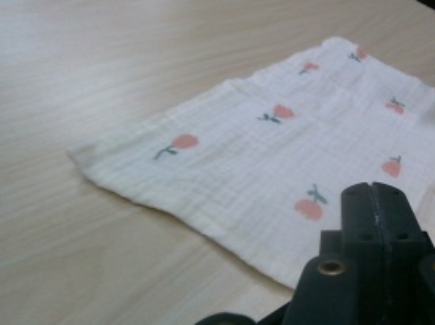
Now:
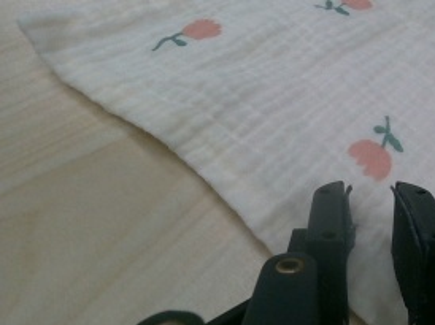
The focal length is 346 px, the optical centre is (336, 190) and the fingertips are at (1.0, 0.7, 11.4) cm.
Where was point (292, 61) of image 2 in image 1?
[249, 156]
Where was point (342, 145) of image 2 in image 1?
[289, 205]
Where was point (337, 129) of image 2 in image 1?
[284, 196]
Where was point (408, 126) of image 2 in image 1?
[328, 188]
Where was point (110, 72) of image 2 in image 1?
[130, 176]
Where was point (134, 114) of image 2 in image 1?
[154, 202]
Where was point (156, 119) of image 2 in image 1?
[170, 203]
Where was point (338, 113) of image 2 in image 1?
[284, 186]
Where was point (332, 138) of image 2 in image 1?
[282, 202]
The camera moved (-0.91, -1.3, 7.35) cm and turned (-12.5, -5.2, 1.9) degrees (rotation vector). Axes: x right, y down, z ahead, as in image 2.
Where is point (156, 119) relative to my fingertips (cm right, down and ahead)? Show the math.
Match in image 1: (170, 203)
Lens distortion: small
Without the rotation = (170, 203) rotated by (12.5, 5.2, -1.9) degrees = (204, 133)
Parallax in x = 204 - 156 = 48 px
Pixels from centre = 204 - 336 = -132 px
Depth = (focal length * move right - pixels from centre * move ahead) / parallax = (346 * (-0.91) - (-132) * 7.35) / 48 = (-314.86 - (-970.2)) / 48 = 655.34 / 48 = 13.7 cm
Right of the camera = (x - centre x) * depth / focal length = (156 - 336) * 13.7 / 346 = -7.1 cm
Down from the camera = (y - centre y) * depth / focal length = (119 - 190) * 13.7 / 346 = -2.8 cm
Offset = (right, down, depth) - fingertips = (-7.1, -2.8, 13.7) - (1.0, 0.7, 11.4) = (-8.1, -3.5, 2.3) cm
Between the fingers? no
